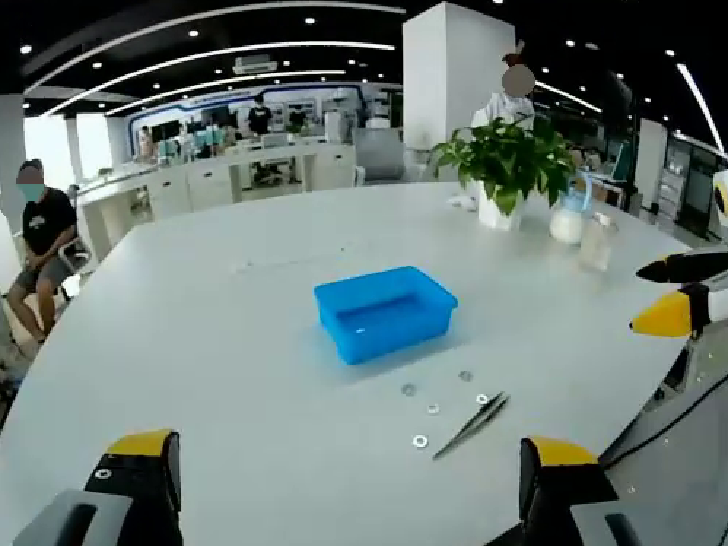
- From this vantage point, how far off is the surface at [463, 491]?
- 22.0 cm
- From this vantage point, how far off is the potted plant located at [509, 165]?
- 61.2 cm
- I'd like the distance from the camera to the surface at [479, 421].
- 28.9 cm
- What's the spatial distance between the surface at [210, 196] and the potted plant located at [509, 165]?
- 241.4 cm
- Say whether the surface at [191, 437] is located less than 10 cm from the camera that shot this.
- no
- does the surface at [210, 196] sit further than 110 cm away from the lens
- yes
